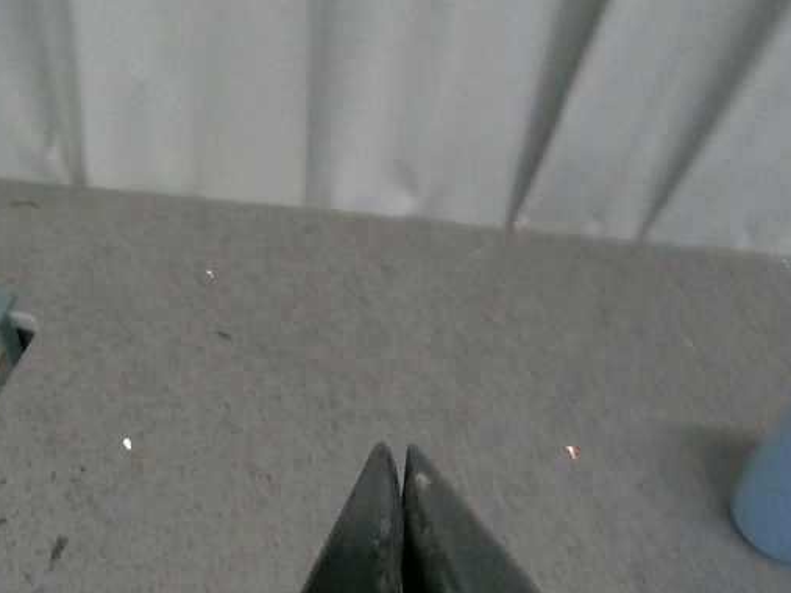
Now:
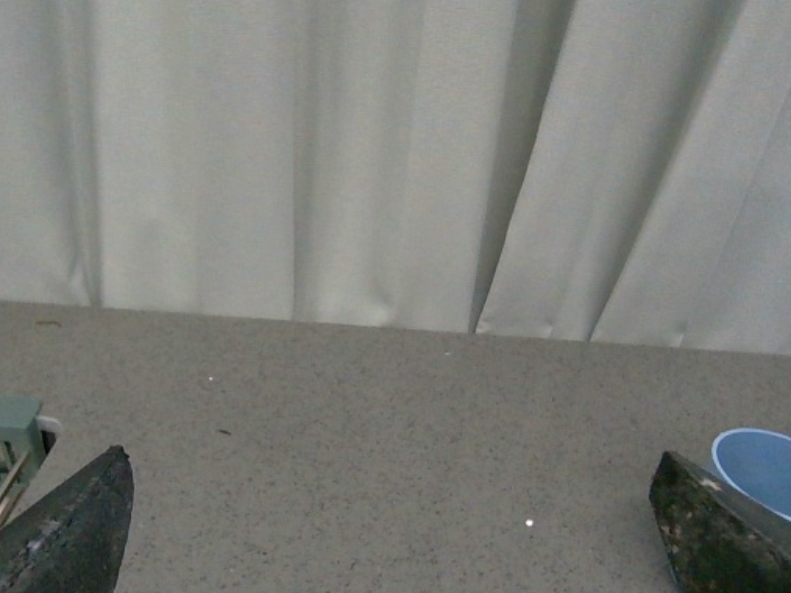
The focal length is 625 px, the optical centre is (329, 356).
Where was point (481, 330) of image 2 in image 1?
[519, 224]
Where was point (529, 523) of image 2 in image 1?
[570, 450]
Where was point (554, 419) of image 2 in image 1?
[600, 329]
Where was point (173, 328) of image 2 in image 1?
[167, 213]
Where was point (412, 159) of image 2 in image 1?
[455, 8]
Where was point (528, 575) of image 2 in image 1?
[568, 509]
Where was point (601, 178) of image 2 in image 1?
[685, 38]
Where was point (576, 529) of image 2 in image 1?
[623, 458]
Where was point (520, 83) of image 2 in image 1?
out of view
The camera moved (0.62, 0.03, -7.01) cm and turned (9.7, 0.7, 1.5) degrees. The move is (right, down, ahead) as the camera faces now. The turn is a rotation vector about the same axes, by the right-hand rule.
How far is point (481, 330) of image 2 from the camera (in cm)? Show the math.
Same point in image 1: (519, 224)
Lens distortion: small
With the camera's turn undone = (519, 224) rotated by (-9.7, -0.7, -1.5) degrees = (505, 327)
Parallax in x = 505 - 481 = 24 px
Pixels from centre = 505 - 329 = 176 px
Depth = (focal length * move right - pixels from centre * move ahead) / parallax = (625 * 0.62 - 176 * (-7.01)) / 24 = (387.5 - (-1233.76)) / 24 = 1621.26 / 24 = 67.6 cm
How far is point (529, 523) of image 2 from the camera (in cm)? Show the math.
Same point in image 1: (570, 450)
Lens distortion: small
With the camera's turn undone = (570, 450) rotated by (-9.7, -0.7, -1.5) degrees = (575, 555)
Parallax in x = 575 - 529 = 46 px
Pixels from centre = 575 - 329 = 246 px
Depth = (focal length * move right - pixels from centre * move ahead) / parallax = (625 * 0.62 - 246 * (-7.01)) / 46 = (387.5 - (-1724.46)) / 46 = 2111.96 / 46 = 45.9 cm
